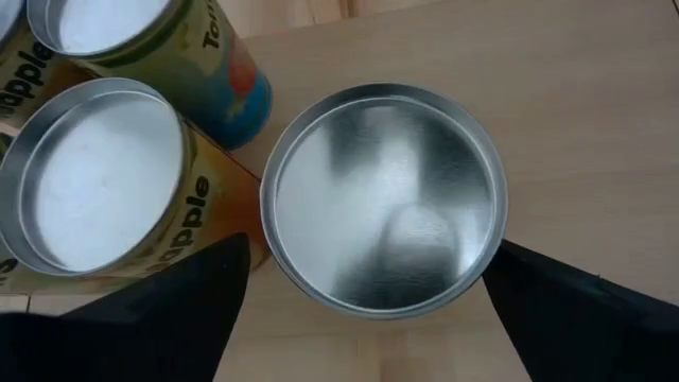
- How far vertically does the newly set can seen at (384,200) sit from the gripper's forward line, in the gripper's own frame?
- 0.8 inches up
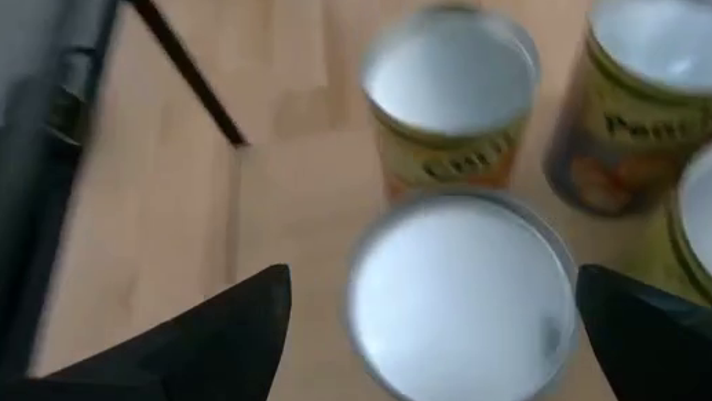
- How far vertically does the black frame bar seen at (168,44) sit from the gripper's forward line, in the gripper's own frame?
- 2.1 inches up
